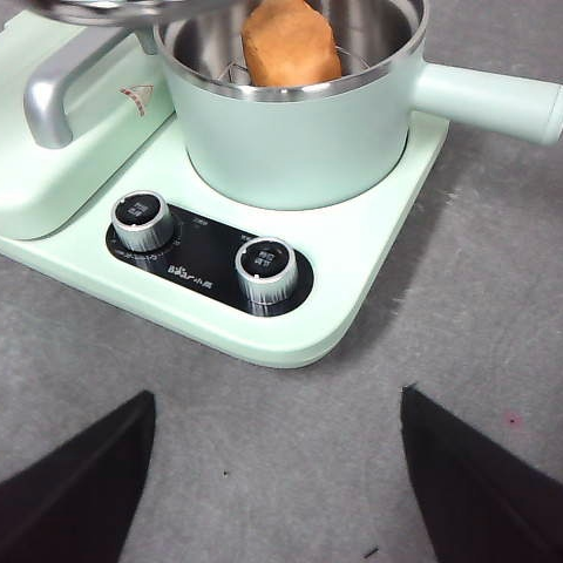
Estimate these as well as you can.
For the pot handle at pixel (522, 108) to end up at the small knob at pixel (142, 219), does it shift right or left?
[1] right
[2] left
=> 2
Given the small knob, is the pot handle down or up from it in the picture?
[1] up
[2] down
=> 1
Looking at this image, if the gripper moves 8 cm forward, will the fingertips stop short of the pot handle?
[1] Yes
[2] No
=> 1
